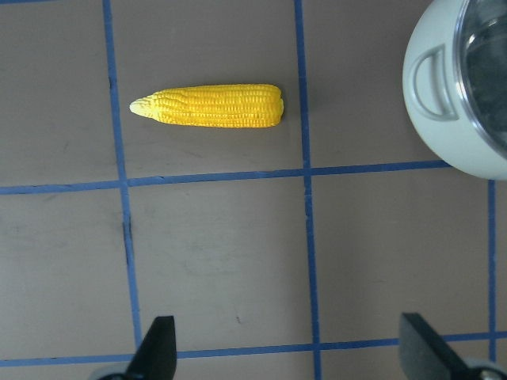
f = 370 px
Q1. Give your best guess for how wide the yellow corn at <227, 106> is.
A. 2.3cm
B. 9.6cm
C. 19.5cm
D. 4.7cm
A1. D

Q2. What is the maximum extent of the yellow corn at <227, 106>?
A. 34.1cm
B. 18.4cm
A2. B

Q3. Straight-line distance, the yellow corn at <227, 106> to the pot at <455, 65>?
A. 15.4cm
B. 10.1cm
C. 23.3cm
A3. C

